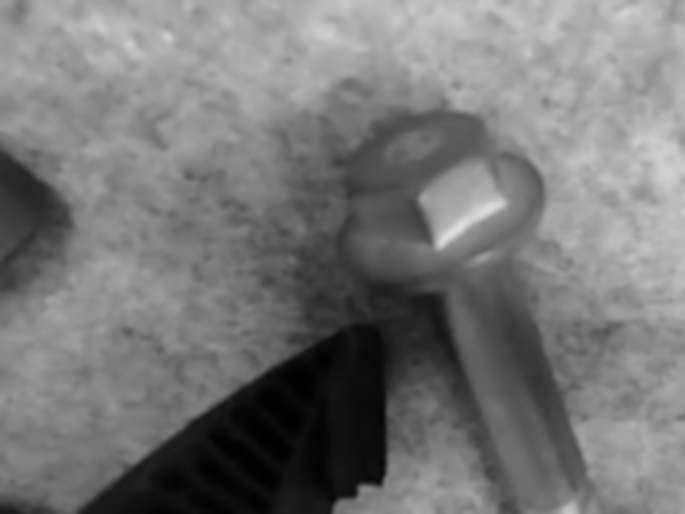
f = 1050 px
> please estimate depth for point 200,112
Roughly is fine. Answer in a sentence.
The depth of point 200,112 is 11cm.
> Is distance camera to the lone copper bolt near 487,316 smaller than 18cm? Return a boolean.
true
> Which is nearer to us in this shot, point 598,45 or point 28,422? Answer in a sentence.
The nearer to the camera, of point 598,45 and point 28,422, is point 598,45.
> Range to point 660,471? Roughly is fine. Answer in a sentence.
Point 660,471 sits 12cm from the camera.
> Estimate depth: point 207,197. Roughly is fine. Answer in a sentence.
The range from the camera to point 207,197 is 11cm.
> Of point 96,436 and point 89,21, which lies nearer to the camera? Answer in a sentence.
For point 96,436 versus point 89,21, closer to the camera is point 89,21.
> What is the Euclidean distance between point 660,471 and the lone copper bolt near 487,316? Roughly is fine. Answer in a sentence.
The lone copper bolt near 487,316 lies at a distance from point 660,471 of about 3cm.
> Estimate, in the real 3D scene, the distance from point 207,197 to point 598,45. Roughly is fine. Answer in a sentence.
The distance of point 207,197 from point 598,45 is about 4cm.
